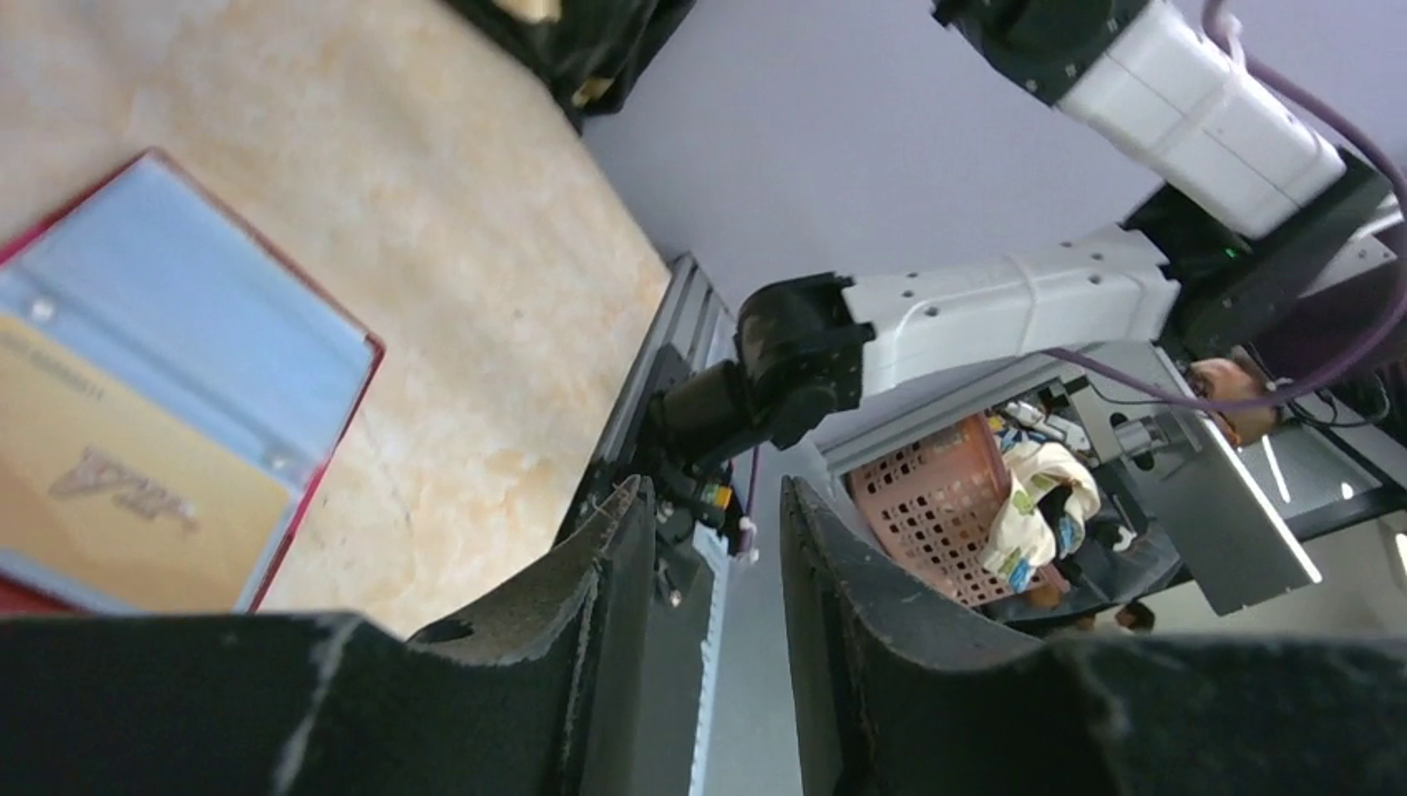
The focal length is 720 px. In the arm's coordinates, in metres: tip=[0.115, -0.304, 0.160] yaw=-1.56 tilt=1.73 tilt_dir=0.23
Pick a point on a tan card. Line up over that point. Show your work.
Tan card: at (100, 481)
Where the gripper would land: (297, 722)
Gap right in the picture ≈ -0.078 m
Gap up in the picture ≈ 0.024 m
Picture right, in the arm's axes = (cos(yaw), sin(yaw)) = (cos(-1.56), sin(-1.56)) = (0.011, -1.000)
Picture up, in the arm's axes = (-sin(yaw), cos(yaw)) = (1.000, 0.011)
Move = gap right × picture right + gap up × picture up = -0.078 × (0.011, -1.000) + 0.024 × (1.000, 0.011) = (0.023, 0.078) m
Target = tip + move = (0.115, -0.304) + (0.023, 0.078) = (0.138, -0.226) m
Length of the move = √(0.023² + 0.078²) = 0.081 m
Lined up to begin with (within 0.02 m)? 0.081 ≥ 0.02, so no
